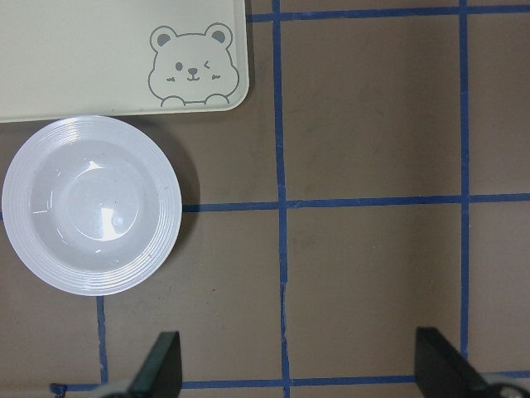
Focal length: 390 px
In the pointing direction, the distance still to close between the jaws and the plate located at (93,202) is 13.5 inches.
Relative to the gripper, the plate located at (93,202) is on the left.
